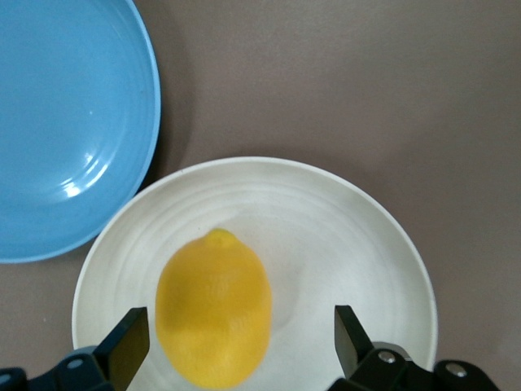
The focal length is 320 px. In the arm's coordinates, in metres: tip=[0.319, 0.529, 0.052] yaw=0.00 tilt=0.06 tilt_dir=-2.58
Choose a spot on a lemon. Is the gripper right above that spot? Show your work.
Lemon: at (214, 292)
Going straight down, the gripper lands at: (243, 305)
Error right in the picture ≈ -0.015 m
Error up in the picture ≈ 0.008 m
Picture right, in the arm's axes = (cos(yaw), sin(yaw)) = (cos(0.00), sin(0.00)) = (1.000, 0.000)
Picture up, in the arm's axes = (-sin(yaw), cos(yaw)) = (0.000, 1.000)
Move = error right × picture right + error up × picture up = -0.015 × (1.000, 0.000) + 0.008 × (0.000, 1.000) = (-0.015, 0.008) m
Goal = tip + move = (0.319, 0.529) + (-0.015, 0.008) = (0.304, 0.537) m
Length of the move = √((-0.015)² + 0.008²) = 0.017 m
Lined up (within 0.02 m)? 0.017 < 0.02, so yes
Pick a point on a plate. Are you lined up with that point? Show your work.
Plate: at (330, 248)
Going straight down, the gripper lands at: (243, 305)
Error right in the picture ≈ 0.051 m
Error up in the picture ≈ 0.022 m
Picture right, in the arm's axes = (cos(yaw), sin(yaw)) = (cos(0.00), sin(0.00)) = (1.000, 0.000)
Picture up, in the arm's axes = (-sin(yaw), cos(yaw)) = (0.000, 1.000)
Move = error right × picture right + error up × picture up = 0.051 × (1.000, 0.000) + 0.022 × (0.000, 1.000) = (0.051, 0.022) m
Goal = tip + move = (0.319, 0.529) + (0.051, 0.022) = (0.370, 0.551) m
Length of the move = √(0.051² + 0.022²) = 0.056 m
Lined up (within 0.02 m)? 0.056 ≥ 0.02, so no
